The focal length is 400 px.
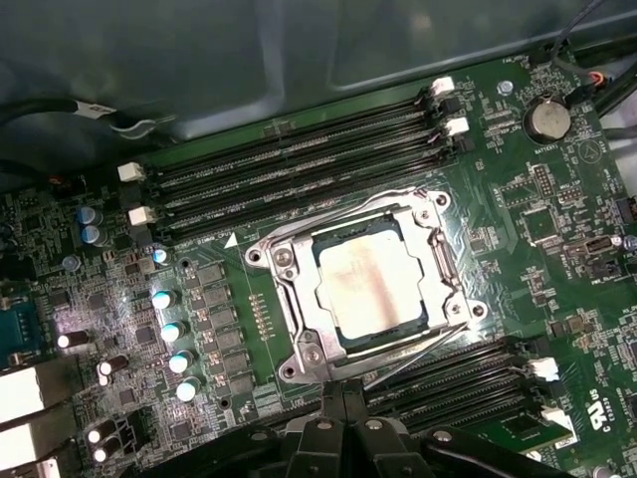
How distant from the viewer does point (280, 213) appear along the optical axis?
0.617 feet

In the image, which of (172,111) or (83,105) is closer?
(83,105)

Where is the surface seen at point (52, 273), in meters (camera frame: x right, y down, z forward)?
(-0.122, 0.014, 0.180)

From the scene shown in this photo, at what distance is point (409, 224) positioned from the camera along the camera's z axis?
0.186 meters

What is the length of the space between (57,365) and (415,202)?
17.3cm

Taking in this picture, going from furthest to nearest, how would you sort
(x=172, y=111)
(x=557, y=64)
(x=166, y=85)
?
(x=557, y=64) → (x=172, y=111) → (x=166, y=85)

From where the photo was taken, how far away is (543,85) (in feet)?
0.670

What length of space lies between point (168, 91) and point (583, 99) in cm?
20.1

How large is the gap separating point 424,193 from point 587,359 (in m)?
0.113

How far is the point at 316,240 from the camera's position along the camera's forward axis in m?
0.184

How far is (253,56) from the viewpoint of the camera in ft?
0.481

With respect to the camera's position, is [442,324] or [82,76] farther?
[442,324]

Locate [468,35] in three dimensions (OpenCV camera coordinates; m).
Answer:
(0.068, -0.093, 0.175)

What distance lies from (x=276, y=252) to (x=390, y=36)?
0.102 m

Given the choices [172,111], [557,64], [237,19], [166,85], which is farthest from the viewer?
[557,64]

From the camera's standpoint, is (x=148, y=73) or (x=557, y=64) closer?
(x=148, y=73)

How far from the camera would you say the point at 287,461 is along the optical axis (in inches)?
4.01

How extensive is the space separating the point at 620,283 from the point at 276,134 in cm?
18.5

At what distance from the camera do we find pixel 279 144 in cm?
18.8

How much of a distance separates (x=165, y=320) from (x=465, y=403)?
14.3 centimetres

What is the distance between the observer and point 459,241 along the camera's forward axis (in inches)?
7.56

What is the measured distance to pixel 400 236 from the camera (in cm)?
18.5

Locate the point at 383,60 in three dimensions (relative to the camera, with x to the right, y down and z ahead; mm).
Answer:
(30, -82, 176)
